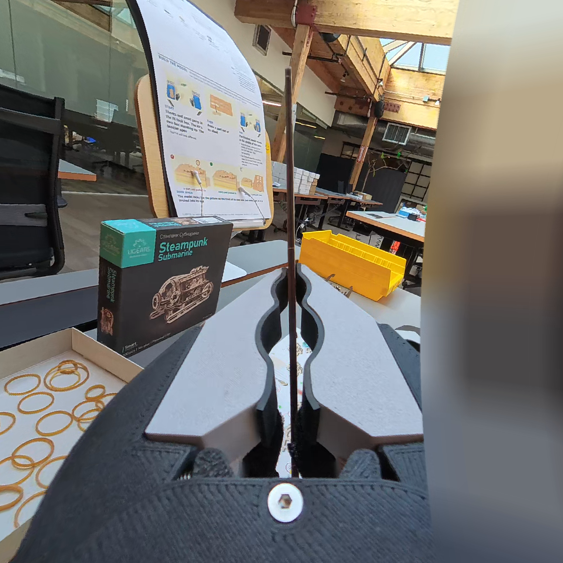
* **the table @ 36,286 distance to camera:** 486 millimetres
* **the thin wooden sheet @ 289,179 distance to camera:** 148 millimetres
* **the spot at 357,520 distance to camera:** 45 millimetres
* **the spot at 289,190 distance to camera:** 149 millimetres
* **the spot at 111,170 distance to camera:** 4605 millimetres
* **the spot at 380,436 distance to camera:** 61 millimetres
